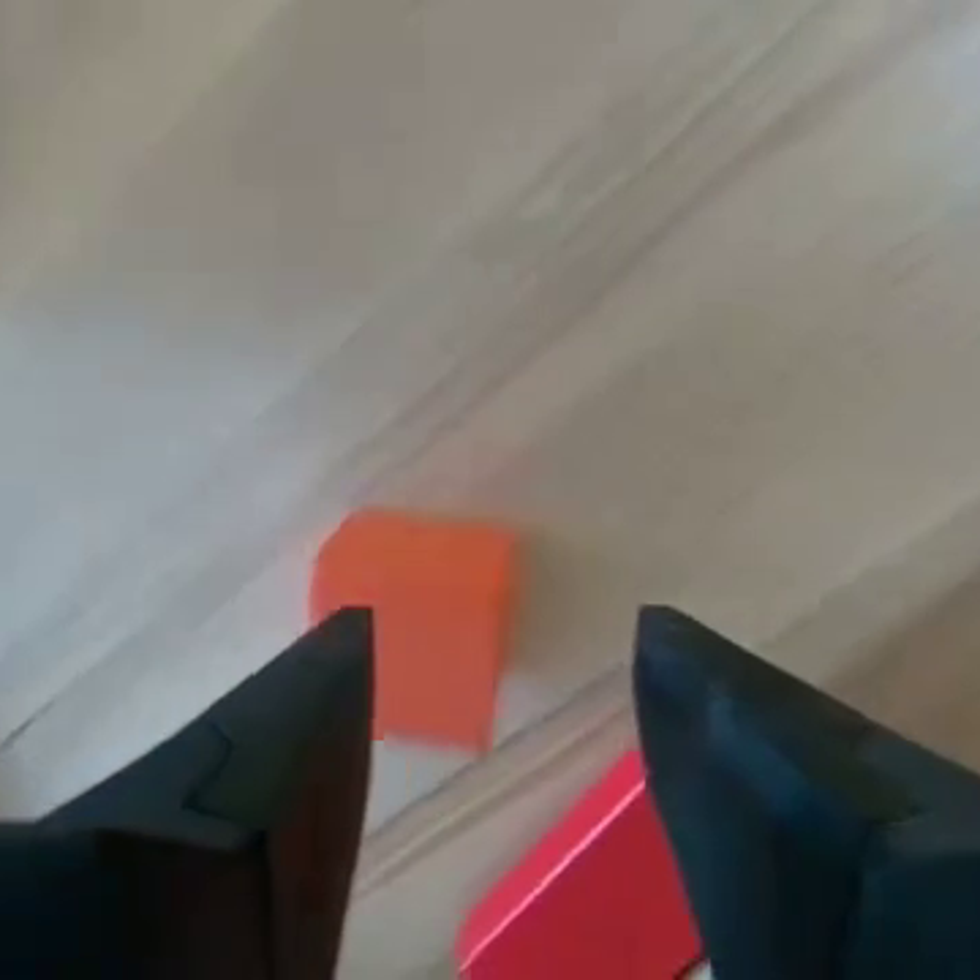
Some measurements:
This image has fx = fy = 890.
**Question:** Does the small orange cube at (x=415, y=627) lie more than 0.04m from the gripper's line of approach?
**Answer:** Nope

**Question:** Is the red block at (x=578, y=872) located at a straight-line distance of at most 0.2m from the gripper's fingertips?
**Answer:** Yep

